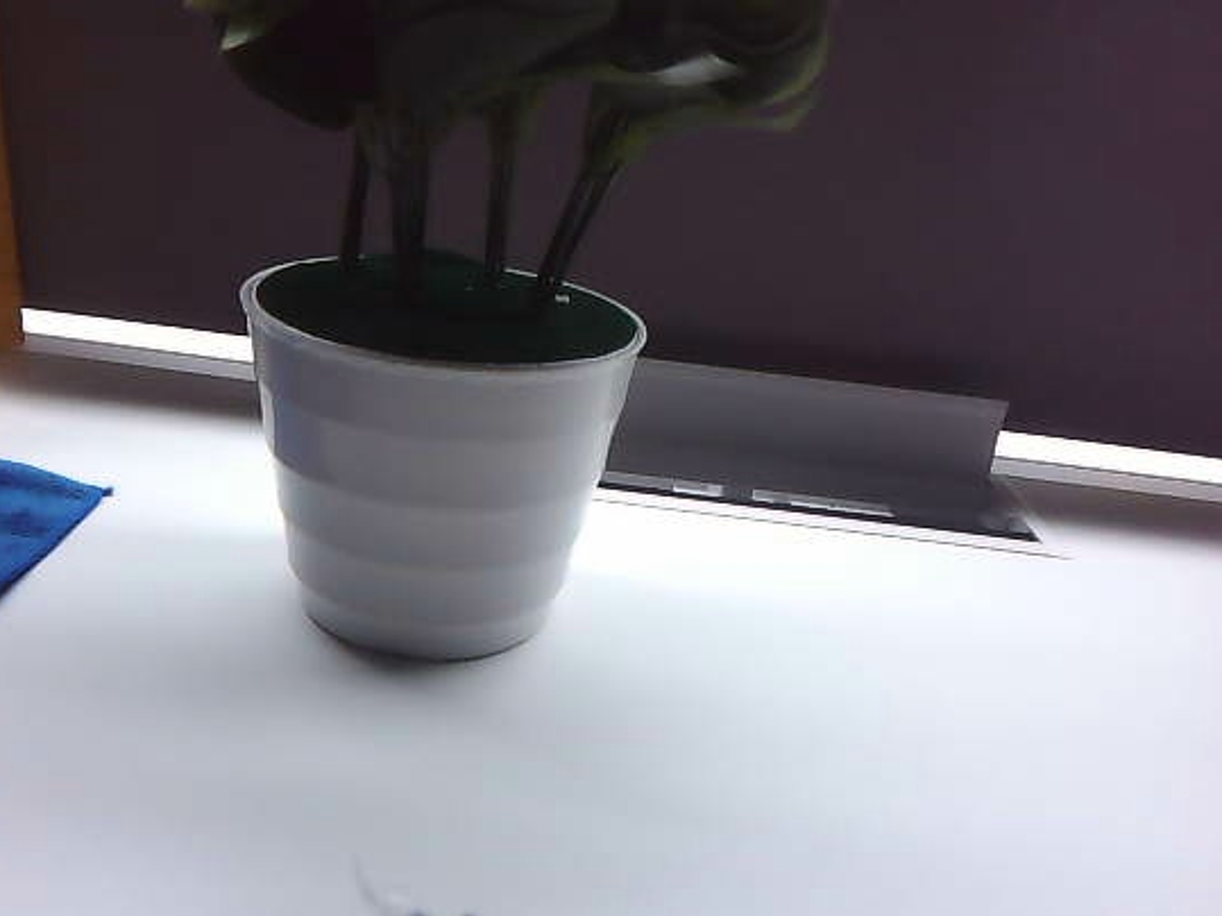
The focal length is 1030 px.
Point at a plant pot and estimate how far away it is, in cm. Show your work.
Pixel: (436, 481)
Endpoints: (270, 450), (595, 484)
Apparent span = √((595 - 270)² + (484 - 450)²) = 327 px
Actual span ≈ 12.5 cm
Depth = focal length · actual span / apparent span = 1030 · 12.5 / 327 = 39.4 cm
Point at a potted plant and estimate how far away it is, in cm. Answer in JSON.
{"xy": [445, 386], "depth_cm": 34.5}
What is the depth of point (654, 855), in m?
0.330
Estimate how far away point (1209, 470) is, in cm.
71.9
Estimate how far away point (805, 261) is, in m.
0.664
